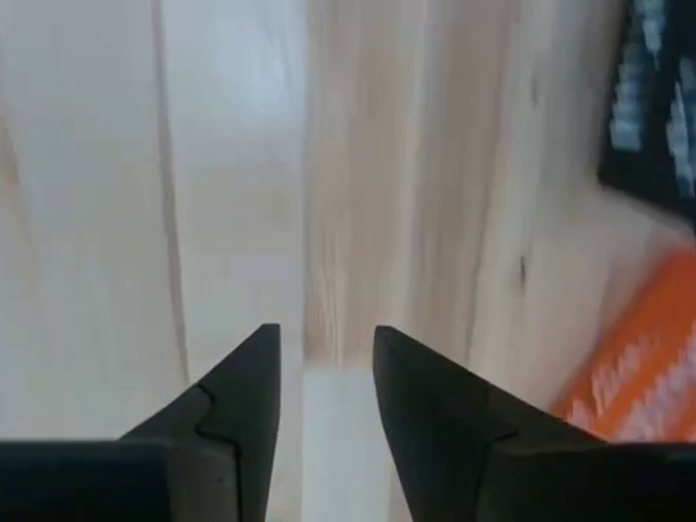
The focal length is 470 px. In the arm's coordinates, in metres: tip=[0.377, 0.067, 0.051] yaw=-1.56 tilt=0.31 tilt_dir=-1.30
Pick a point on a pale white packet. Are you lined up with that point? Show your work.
Pale white packet: pixel (337, 434)
Going straight down, the gripper lands at: (263, 271)
Error right in the picture ≈ 0.031 m
Error up in the picture ≈ -0.073 m
Picture right, in the arm's axes = (cos(yaw), sin(yaw)) = (cos(-1.56), sin(-1.56)) = (0.011, -1.000)
Picture up, in the arm's axes = (-sin(yaw), cos(yaw)) = (1.000, 0.011)
Move = error right × picture right + error up × picture up = 0.031 × (0.011, -1.000) + (-0.073) × (1.000, 0.011) = (-0.073, -0.032) m
Goal = tip + move = (0.377, 0.067) + (-0.073, -0.032) = (0.304, 0.035) m
Distance to move = √((-0.073)² + (-0.032)²) = 0.080 m
Lined up (within 0.02 m)? 0.080 ≥ 0.02, so no
